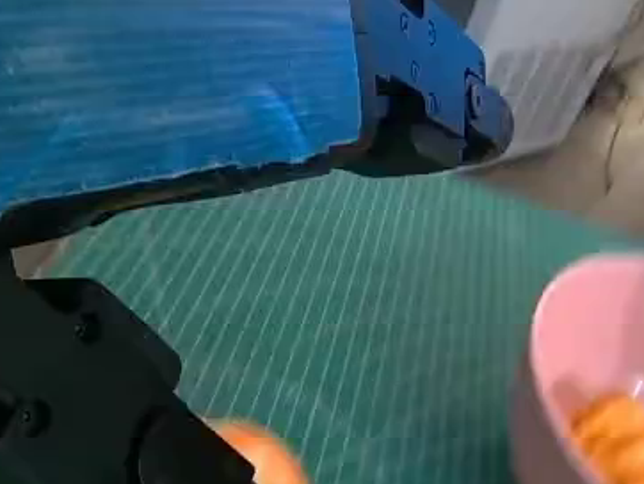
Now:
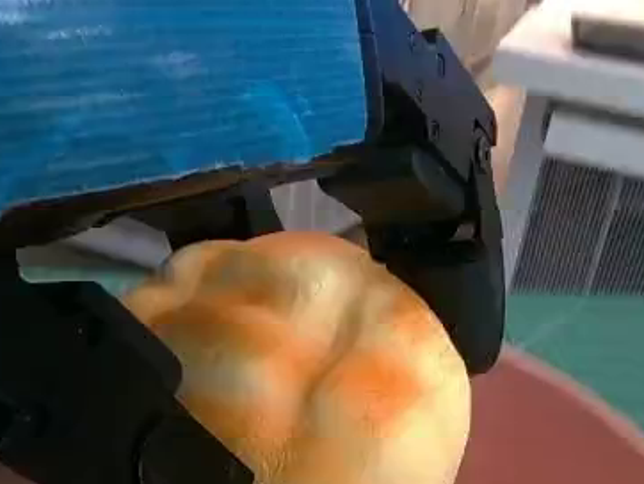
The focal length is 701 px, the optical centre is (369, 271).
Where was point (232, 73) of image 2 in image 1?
on the gripper
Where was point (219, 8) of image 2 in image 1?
on the gripper
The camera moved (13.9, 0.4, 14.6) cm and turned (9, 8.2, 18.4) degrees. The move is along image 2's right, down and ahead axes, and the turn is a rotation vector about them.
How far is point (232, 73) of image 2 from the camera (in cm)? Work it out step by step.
In image 1: it moves with the camera, so can't triangulate
Depth by eye ≈ 7.0 cm
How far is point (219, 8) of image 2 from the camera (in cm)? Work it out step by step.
In image 1: it moves with the camera, so can't triangulate
Depth by eye ≈ 6.9 cm
